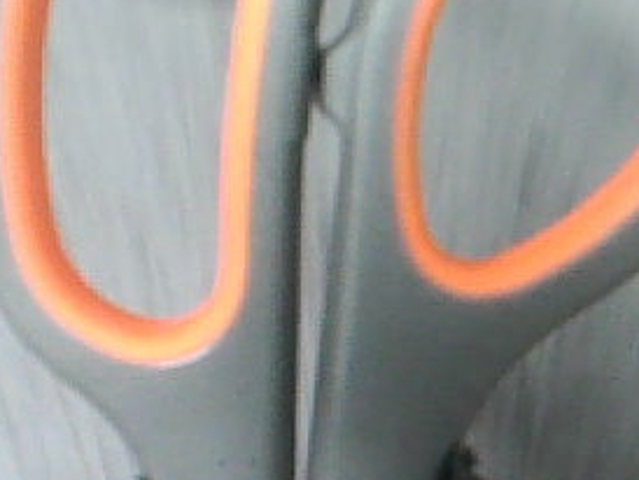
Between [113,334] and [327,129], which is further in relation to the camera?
[327,129]

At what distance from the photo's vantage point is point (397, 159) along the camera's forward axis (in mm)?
99

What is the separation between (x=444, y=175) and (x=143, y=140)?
59 mm

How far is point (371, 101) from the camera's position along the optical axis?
97mm

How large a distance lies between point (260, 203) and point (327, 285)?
0.010 metres

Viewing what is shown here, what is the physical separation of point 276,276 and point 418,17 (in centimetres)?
2.7

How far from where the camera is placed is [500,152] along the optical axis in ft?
0.734

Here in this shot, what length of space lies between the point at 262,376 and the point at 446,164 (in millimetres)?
122

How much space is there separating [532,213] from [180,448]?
12.8 centimetres

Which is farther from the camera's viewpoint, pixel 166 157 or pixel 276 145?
pixel 166 157

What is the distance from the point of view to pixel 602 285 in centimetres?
10.5

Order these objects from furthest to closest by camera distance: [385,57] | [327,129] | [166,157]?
[166,157], [327,129], [385,57]

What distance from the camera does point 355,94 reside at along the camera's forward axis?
0.320 feet

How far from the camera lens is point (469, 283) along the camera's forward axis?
4.06 inches

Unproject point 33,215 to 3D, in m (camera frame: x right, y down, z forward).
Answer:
(-0.030, -0.003, 0.118)

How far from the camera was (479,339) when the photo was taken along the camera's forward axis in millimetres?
104

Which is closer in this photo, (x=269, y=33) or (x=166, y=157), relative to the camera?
(x=269, y=33)

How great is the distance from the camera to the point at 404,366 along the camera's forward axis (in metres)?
0.104

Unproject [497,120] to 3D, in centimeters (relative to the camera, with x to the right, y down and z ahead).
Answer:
(3.5, -2.3, 22.5)

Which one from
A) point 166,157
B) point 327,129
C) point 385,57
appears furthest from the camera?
point 166,157

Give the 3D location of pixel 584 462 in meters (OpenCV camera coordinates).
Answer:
(0.049, 0.042, 0.214)

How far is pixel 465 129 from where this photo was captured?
224 mm

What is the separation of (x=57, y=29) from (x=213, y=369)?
0.434 ft
